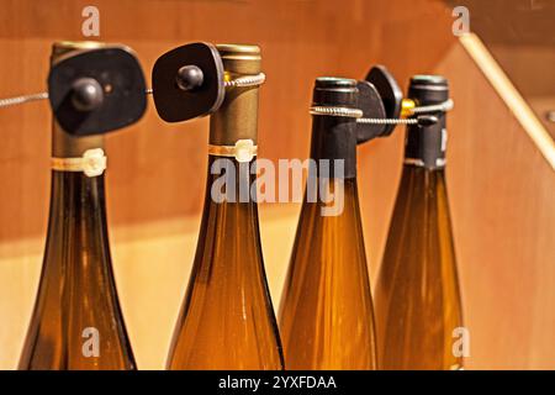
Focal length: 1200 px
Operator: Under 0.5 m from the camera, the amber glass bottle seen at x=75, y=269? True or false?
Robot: false
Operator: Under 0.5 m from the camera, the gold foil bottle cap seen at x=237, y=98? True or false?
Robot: false
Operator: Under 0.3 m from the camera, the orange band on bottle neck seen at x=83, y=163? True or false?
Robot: false
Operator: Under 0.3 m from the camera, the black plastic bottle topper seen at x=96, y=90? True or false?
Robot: false
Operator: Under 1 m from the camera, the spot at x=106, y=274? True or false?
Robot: true
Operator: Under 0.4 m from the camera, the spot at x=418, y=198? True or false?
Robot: false
